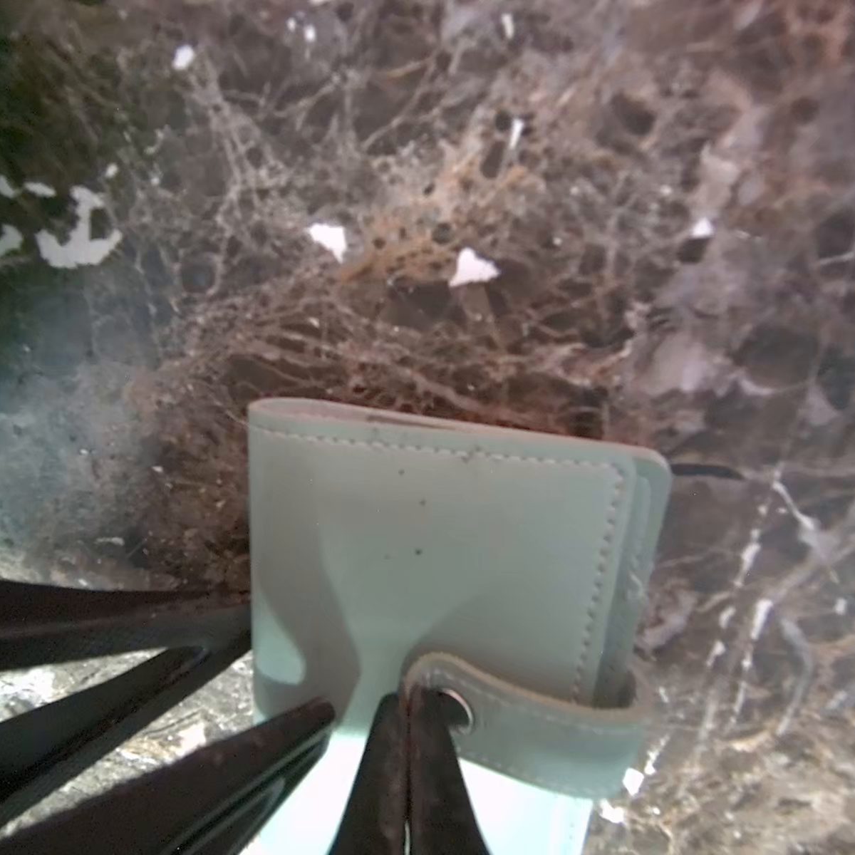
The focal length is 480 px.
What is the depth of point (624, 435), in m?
0.092
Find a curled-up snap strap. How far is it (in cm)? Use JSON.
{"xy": [554, 743], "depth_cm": 8.8}
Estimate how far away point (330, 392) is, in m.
0.102
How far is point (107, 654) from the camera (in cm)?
8.9
